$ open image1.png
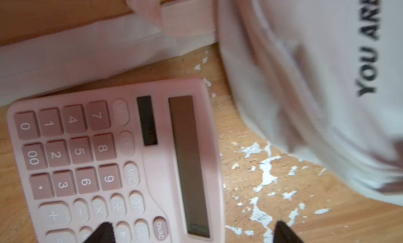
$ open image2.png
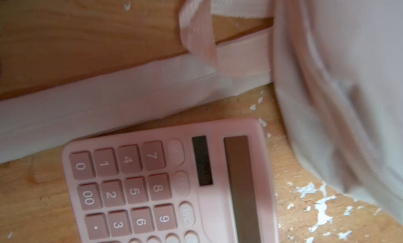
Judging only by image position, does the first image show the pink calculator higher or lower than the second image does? higher
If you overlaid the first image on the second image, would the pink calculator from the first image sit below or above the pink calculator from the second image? above
